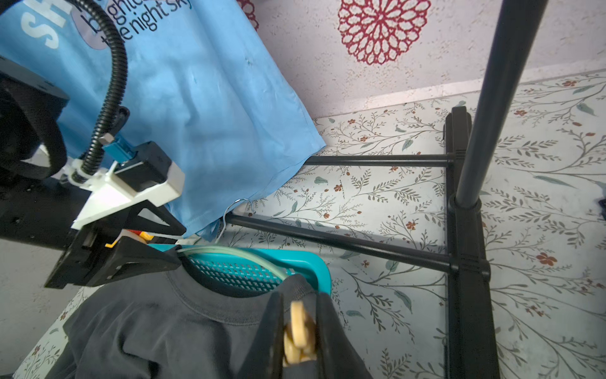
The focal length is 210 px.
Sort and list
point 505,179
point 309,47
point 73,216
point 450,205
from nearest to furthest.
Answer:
point 73,216 < point 450,205 < point 505,179 < point 309,47

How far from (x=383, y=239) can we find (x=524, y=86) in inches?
15.22

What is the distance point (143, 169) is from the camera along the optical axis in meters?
0.181

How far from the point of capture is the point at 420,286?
269 mm

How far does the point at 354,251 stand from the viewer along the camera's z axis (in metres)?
0.308

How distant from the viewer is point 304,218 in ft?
1.322

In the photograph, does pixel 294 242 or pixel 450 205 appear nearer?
pixel 450 205

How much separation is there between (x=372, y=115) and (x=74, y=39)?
0.516 m

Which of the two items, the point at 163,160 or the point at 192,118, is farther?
the point at 192,118

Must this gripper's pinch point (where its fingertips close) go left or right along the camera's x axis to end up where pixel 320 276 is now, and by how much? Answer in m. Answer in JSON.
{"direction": "right", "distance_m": 0.020}

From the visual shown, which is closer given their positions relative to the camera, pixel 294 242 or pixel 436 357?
pixel 436 357

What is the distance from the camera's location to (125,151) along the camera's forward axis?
0.183 m

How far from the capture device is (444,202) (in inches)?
12.60

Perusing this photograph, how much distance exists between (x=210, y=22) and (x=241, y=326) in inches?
14.75

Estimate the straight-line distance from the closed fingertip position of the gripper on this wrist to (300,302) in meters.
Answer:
0.011

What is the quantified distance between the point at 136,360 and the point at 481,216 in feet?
1.511

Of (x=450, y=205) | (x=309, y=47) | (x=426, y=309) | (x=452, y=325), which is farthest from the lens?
(x=309, y=47)

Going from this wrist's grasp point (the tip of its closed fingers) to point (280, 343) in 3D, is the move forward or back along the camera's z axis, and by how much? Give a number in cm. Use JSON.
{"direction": "back", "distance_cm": 3.2}

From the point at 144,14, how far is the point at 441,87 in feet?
1.825

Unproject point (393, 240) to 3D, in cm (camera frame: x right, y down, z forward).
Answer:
(13.8, 7.7, 31.6)

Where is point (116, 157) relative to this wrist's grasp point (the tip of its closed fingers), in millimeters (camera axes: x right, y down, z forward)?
(-159, -73, 86)

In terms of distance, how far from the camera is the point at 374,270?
30.0cm

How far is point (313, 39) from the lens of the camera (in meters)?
0.486

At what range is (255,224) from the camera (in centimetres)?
41.5

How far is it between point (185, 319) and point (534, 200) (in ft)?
1.497

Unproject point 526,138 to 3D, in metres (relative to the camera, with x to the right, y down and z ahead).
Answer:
(0.354, -0.068, 0.330)

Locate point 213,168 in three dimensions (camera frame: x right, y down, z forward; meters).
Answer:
(-0.164, -0.030, 0.401)
